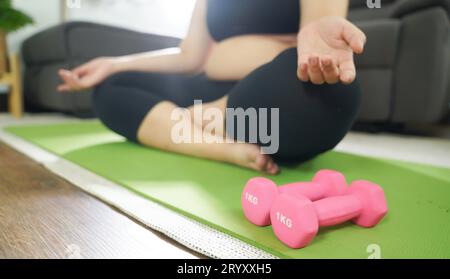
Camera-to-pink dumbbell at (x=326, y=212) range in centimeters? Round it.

81 cm or so.

